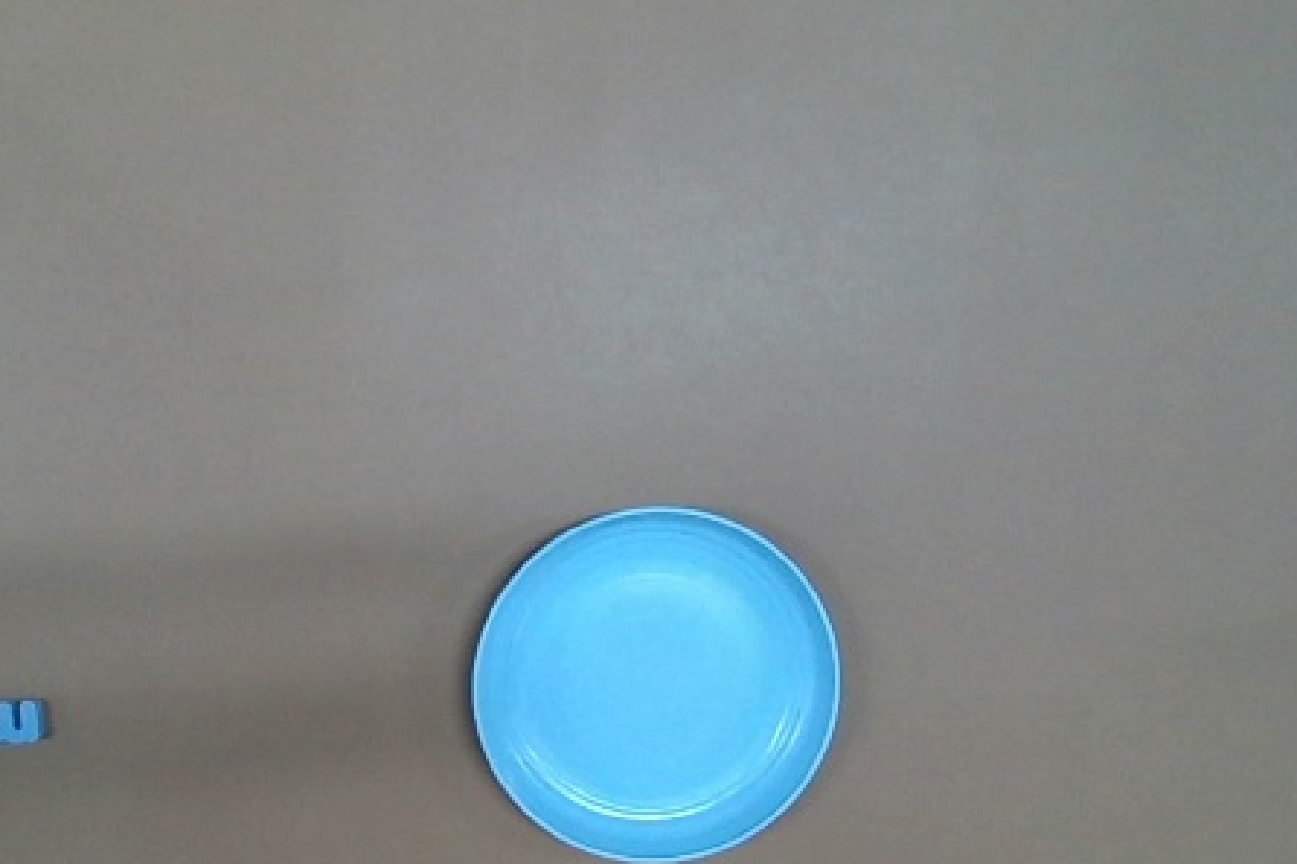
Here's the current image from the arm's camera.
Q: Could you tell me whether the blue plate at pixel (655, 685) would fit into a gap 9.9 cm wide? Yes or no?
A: No
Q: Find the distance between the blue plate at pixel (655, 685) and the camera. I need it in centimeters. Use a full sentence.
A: The camera is separated from the blue plate at pixel (655, 685) by 62.4 cm.
